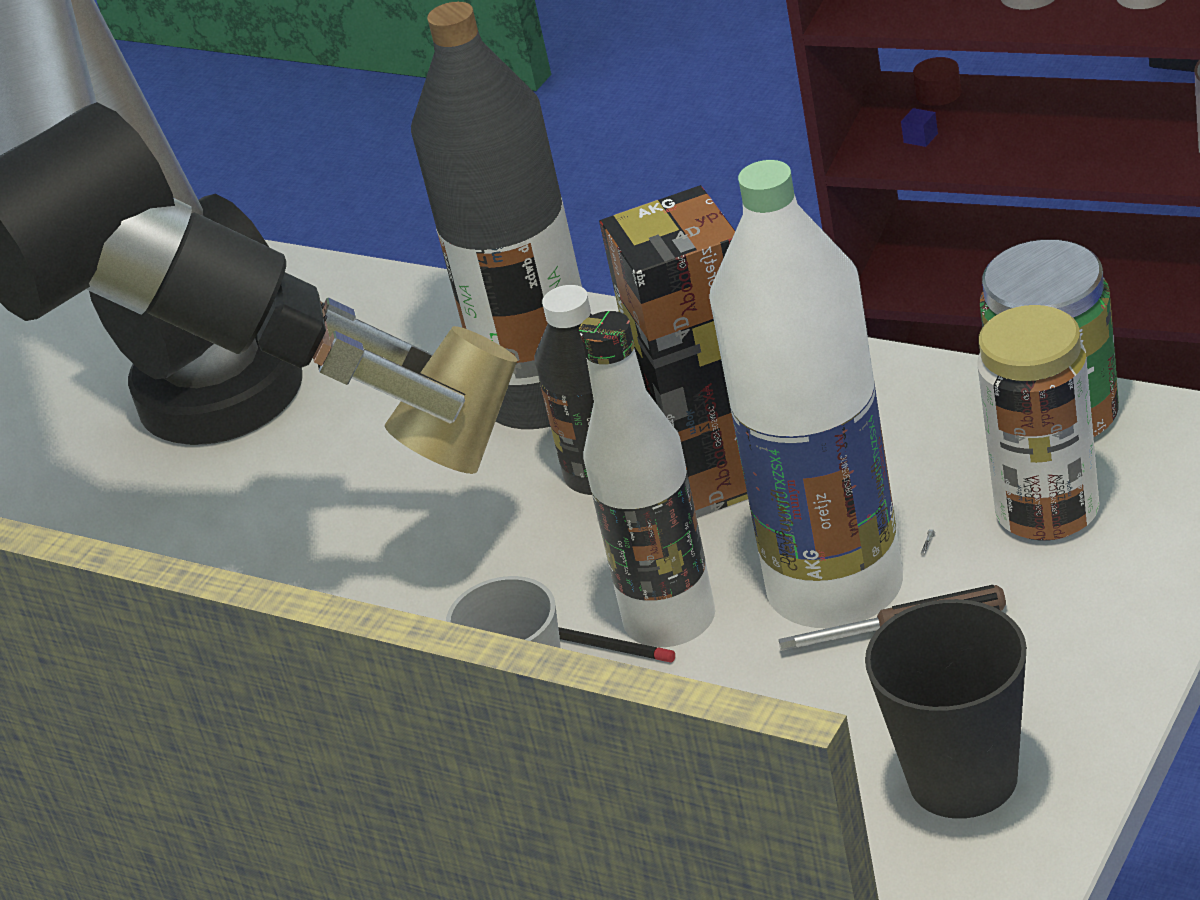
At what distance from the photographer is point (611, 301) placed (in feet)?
6.656

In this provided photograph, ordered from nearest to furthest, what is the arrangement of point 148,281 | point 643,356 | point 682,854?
point 682,854 < point 148,281 < point 643,356

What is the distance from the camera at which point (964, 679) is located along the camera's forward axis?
158.4cm

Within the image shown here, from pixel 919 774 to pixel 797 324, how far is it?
26.5 cm

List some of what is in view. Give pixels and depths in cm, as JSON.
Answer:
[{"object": "cup", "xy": [946, 671], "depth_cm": 158.3}, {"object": "bottle", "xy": [642, 495], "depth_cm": 164.5}]

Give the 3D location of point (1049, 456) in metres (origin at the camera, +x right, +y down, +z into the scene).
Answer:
(0.277, 0.004, 1.685)

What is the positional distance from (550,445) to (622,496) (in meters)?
0.265

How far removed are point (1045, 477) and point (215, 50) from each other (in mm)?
2716

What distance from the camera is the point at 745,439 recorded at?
1640mm

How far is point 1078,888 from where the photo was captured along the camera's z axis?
1507 millimetres

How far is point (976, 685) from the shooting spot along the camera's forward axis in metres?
1.583

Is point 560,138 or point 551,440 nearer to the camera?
point 551,440

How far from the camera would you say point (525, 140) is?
1794mm

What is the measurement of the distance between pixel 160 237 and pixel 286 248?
523 millimetres

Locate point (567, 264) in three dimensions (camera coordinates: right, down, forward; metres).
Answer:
(-0.022, -0.127, 1.869)

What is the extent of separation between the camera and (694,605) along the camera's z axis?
5.610 ft

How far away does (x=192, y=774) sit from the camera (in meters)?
1.361

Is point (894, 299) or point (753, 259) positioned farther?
point (894, 299)
